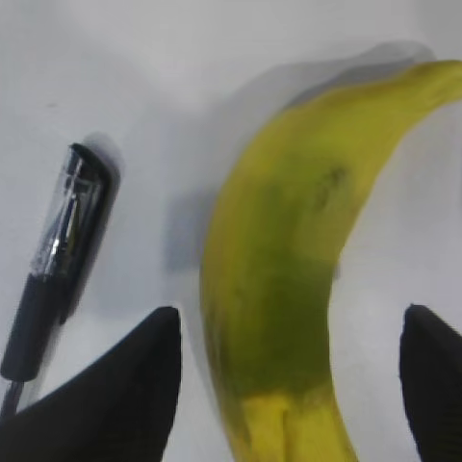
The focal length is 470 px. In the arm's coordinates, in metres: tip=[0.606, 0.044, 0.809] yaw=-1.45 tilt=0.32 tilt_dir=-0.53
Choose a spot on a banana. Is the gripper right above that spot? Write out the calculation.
Banana: pixel (307, 259)
Going straight down, the gripper lands at: (292, 340)
Gap right in the image ≈ 0.002 m
Gap up in the image ≈ 0.022 m
Image right, in the arm's axes = (cos(yaw), sin(yaw)) = (cos(-1.45), sin(-1.45)) = (0.121, -0.993)
Image up, in the arm's axes = (-sin(yaw), cos(yaw)) = (0.993, 0.121)
Move = gap right · image right + gap up · image up = 0.002 · (0.121, -0.993) + 0.022 · (0.993, 0.121) = (0.022, 0.001) m
New position = tip + move = (0.606, 0.044) + (0.022, 0.001) = (0.628, 0.045) m
Distance to move = √(0.022² + 0.001²) = 0.022 m
Lined up (within 0.02 m)? 0.022 ≥ 0.02, so no
